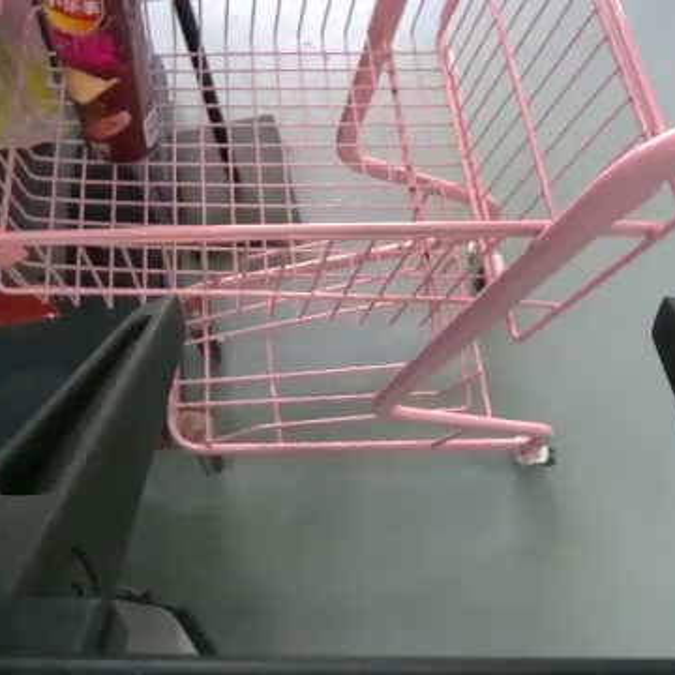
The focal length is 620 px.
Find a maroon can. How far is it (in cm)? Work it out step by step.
Location: (90, 55)
Endpoints: (63, 84), (149, 72)
Size in pixels = √((149 - 63)² + (84 - 72)²) = 87 px
True size ≈ 6.3 cm
Distance = focal length × true size / size in pixels = 620 × 6.3 / 87 = 44.9 cm
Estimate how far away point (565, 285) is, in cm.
123.0
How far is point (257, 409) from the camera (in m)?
1.049
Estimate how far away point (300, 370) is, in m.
1.095
